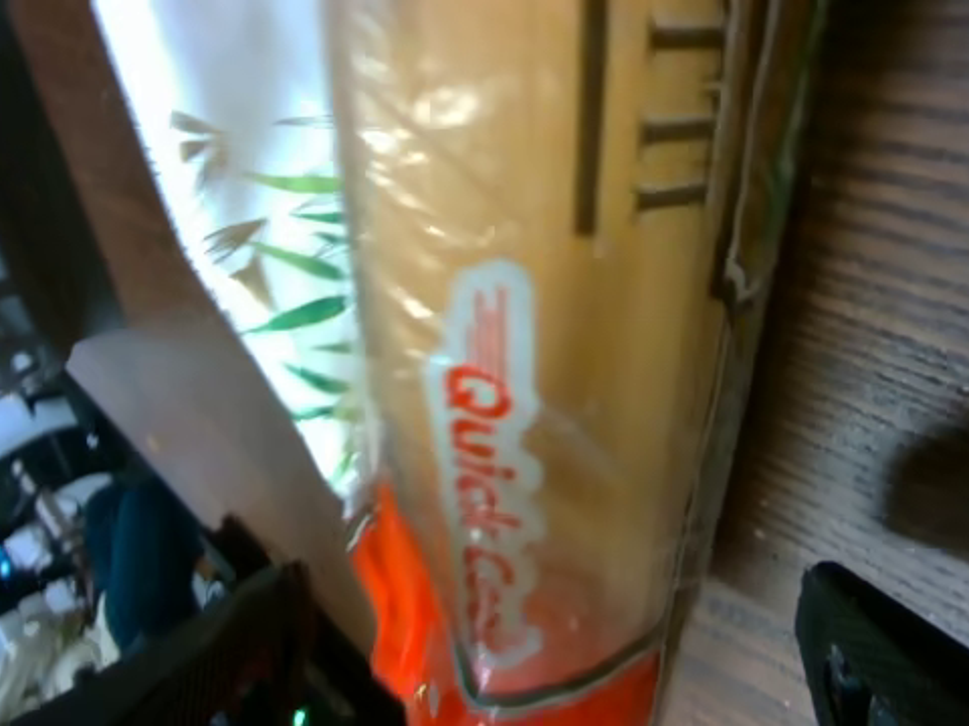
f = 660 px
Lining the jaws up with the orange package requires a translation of 0.1 inches right and 2.6 inches up.
